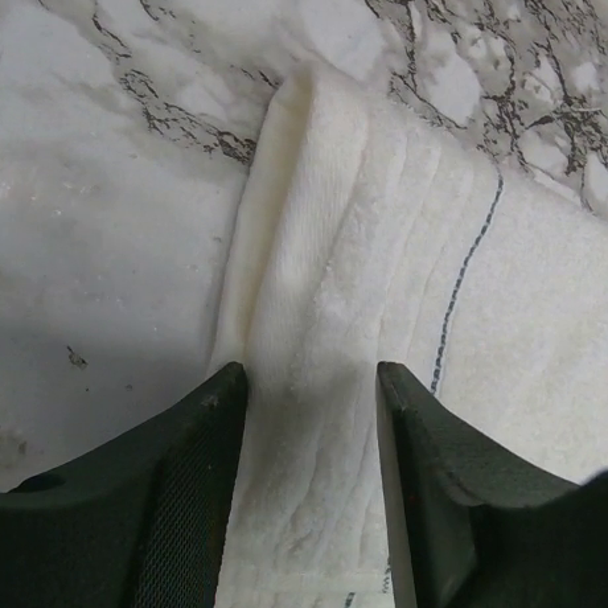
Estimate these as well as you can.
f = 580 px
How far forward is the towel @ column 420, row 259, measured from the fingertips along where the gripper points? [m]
0.042 m.
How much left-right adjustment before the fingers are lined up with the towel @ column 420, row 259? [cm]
3.3 cm to the right.
